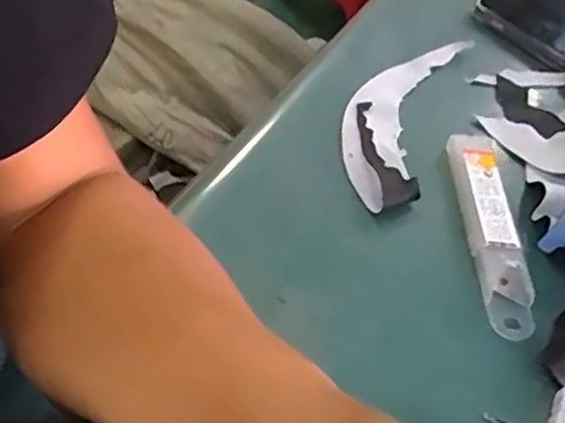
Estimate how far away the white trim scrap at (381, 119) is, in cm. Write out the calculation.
Opposite edges: (433, 49), (373, 213)
Actual size ≈ 10.9 cm
Size in the image = √((433 - 373)² + (213 - 49)²) = 175 px
Focal length ≈ 660 px
Depth = focal length × actual size / size in the image = 660 × 10.9 / 175 = 41.1 cm
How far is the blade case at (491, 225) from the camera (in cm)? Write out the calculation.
Opposite edges: (465, 134), (520, 341)
Actual size ≈ 11.9 cm
Size in the image = √((520 - 465)² + (341 - 134)²) = 214 px
Depth = focal length × actual size / size in the image = 660 × 11.9 / 214 = 36.7 cm
